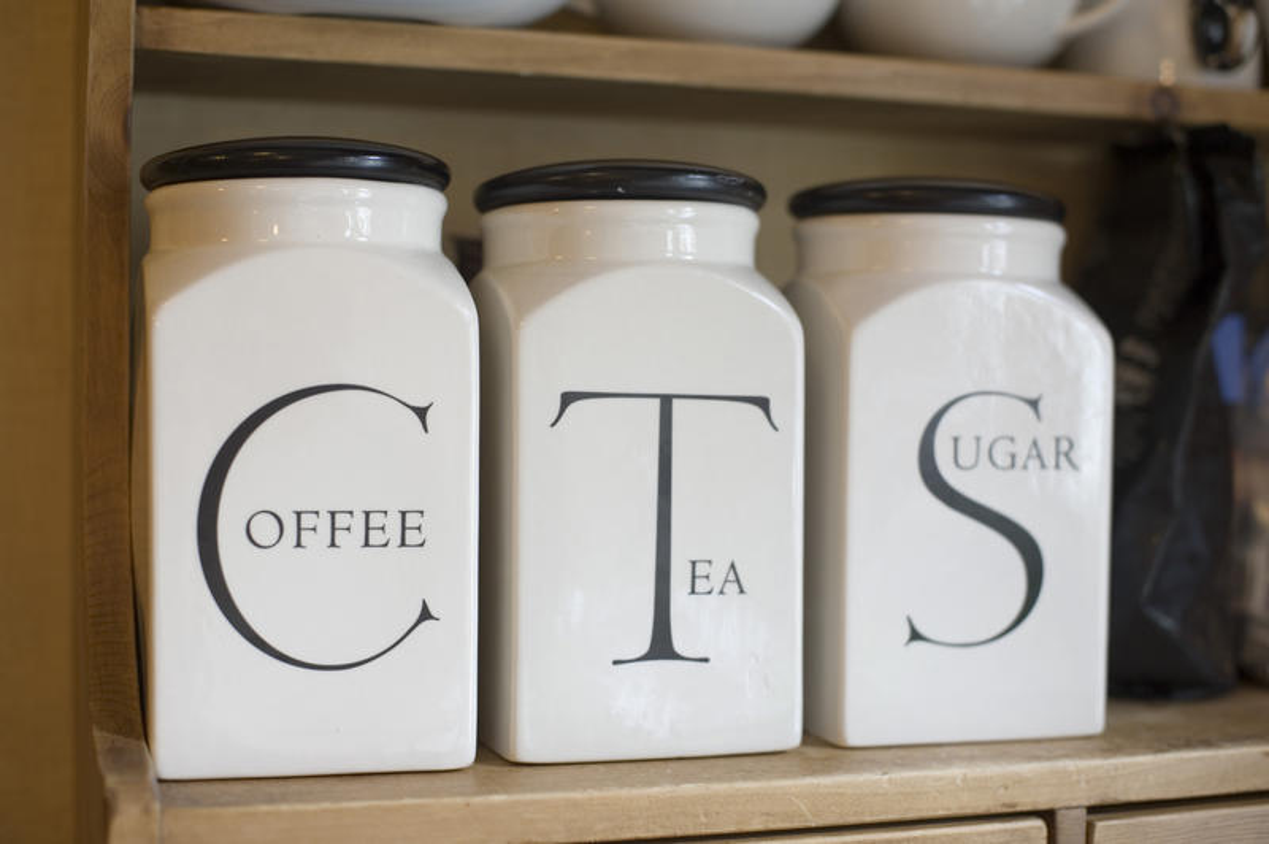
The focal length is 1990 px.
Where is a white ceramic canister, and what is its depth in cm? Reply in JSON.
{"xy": [305, 462], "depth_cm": 60.8}
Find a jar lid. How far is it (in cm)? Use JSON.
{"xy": [294, 161], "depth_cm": 60.9}
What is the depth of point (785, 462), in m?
0.647
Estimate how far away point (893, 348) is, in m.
0.658
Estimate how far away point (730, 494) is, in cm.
64.3
